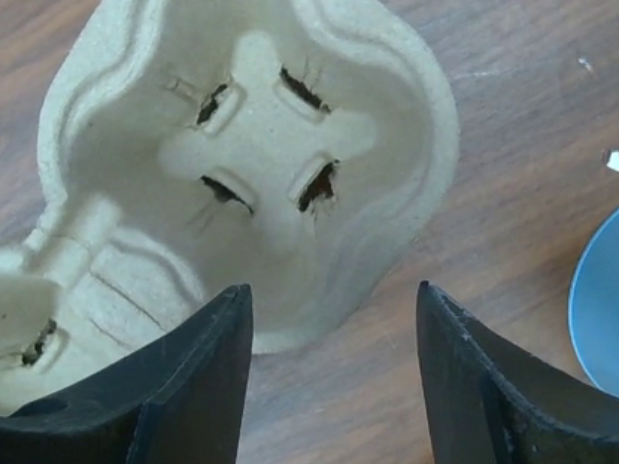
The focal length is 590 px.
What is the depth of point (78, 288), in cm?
16.8
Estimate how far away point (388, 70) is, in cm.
15.6
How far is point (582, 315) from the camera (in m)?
0.232
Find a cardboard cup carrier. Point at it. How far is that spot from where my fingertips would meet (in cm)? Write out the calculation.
Where the fingertips would meet: pixel (333, 299), depth ≈ 14.9 cm
Cardboard cup carrier: pixel (245, 145), depth ≈ 20.1 cm
Forward = object depth - fingertip depth = 20.1 - 14.9 = 5.2 cm
Right of the fingertips ≈ -3.0 cm
Down from the fingertips ≈ -4.6 cm
Straight-line distance = √(forward² + right² + down²) = √(5.2² + (-3.0)² + (-4.6)²) = 7.6 cm
